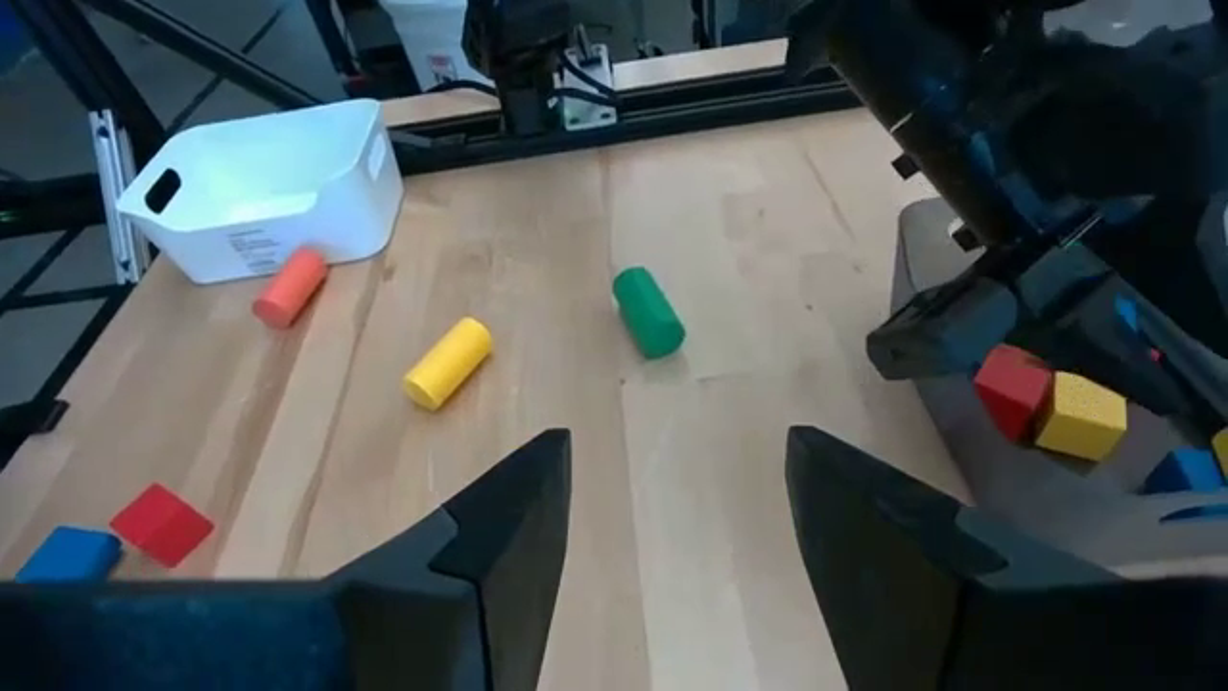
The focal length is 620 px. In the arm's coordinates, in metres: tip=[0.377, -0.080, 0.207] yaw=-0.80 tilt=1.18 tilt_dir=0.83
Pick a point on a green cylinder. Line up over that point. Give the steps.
Green cylinder: pixel (645, 313)
Spot straight below the gripper: below the image
Error right in the image ≈ -0.016 m
Error up in the image ≈ 0.242 m
Image right, in the arm's axes = (cos(yaw), sin(yaw)) = (cos(-0.80), sin(-0.80)) = (0.697, -0.717)
Image up, in the arm's axes = (-sin(yaw), cos(yaw)) = (0.717, 0.697)
Move = error right · image right + error up · image up = -0.016 · (0.697, -0.717) + 0.242 · (0.717, 0.697) = (0.162, 0.180) m
Target = tip + move = (0.377, -0.080) + (0.162, 0.180) = (0.539, 0.100) m
Length of the move = √(0.162² + 0.180²) = 0.242 m
Already lined up (within 0.02 m)? 0.242 ≥ 0.02, so no
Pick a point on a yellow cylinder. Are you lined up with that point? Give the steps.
Yellow cylinder: pixel (448, 361)
Spot straight below the gripper: below the image
Error right in the image ≈ -0.145 m
Error up in the image ≈ 0.216 m
Image right, in the arm's axes = (cos(yaw), sin(yaw)) = (cos(-0.80), sin(-0.80)) = (0.697, -0.717)
Image up, in the arm's axes = (-sin(yaw), cos(yaw)) = (0.717, 0.697)
Move = error right · image right + error up · image up = -0.145 · (0.697, -0.717) + 0.216 · (0.717, 0.697) = (0.054, 0.255) m
Target = tip + move = (0.377, -0.080) + (0.054, 0.255) = (0.431, 0.175) m
Length of the move = √(0.054² + 0.255²) = 0.261 m
Lined up (within 0.02 m)? 0.261 ≥ 0.02, so no
